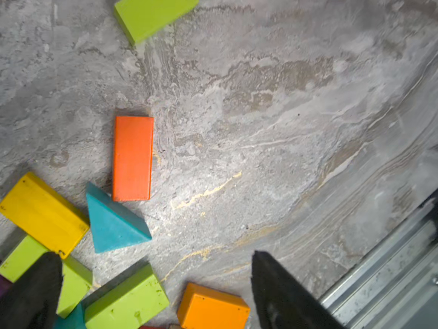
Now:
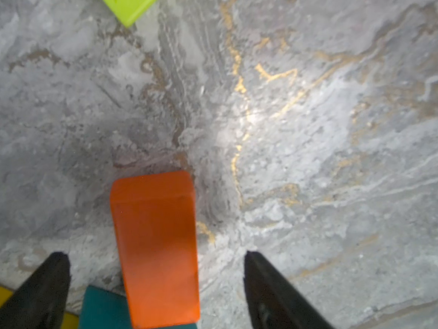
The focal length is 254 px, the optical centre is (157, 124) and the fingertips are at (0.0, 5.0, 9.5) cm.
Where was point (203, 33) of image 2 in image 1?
[162, 55]
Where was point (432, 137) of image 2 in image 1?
[258, 120]
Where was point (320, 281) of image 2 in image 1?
[215, 200]
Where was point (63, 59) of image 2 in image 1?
[103, 54]
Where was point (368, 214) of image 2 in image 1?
[236, 158]
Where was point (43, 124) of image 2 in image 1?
[87, 81]
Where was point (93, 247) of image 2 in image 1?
[95, 156]
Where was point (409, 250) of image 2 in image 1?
[258, 185]
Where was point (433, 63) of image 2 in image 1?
[252, 86]
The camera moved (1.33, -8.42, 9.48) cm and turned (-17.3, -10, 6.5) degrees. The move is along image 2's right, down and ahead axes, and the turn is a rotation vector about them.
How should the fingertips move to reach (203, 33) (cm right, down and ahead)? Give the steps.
Same point in image 1: (162, 55)
Lens distortion: small, but non-square pixels can throw off triangulation
Depth by eye ≈ 8.2 cm
Right of the camera ≈ 1.5 cm
Down from the camera ≈ -2.8 cm
Offset = (right, down, depth) − fingertips = (1.5, -2.8, 8.2) − (0.0, 5.0, 9.5) = (1.5, -7.8, -1.3) cm
Would the fingertips close on that exact spot? no
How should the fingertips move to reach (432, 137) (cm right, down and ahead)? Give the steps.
Same point in image 1: (258, 120)
Lens distortion: small
Without the rotation = (258, 120) rotated by (17.3, 10, -6.5) degrees = (317, 20)
Shift in y = 20 − 137 = -117 px
Pixels from centre = 20 − 124 = -104 px
Depth = (focal length × move down − pixels from centre × move ahead) / shift = (254 × (-8.42) − (-104) × 9.48) / (-117) = (-2138.68 − (-985.92)) / (-117) = -1152.76 / (-117) = 9.9 cm
Right of the camera = (x − centre x) × depth / focal length = (432 − 157) × 9.9 / 254 = 10.7 cm
Down from the camera = (y − centre y) × depth / focal length = (137 − 124) × 9.9 / 254 = 0.5 cm
Offset = (right, down, depth) − fingertips = (10.7, 0.5, 9.9) − (0.0, 5.0, 9.5) = (10.7, -4.5, 0.4) cm
Would the fingertips close on that exact spot? no
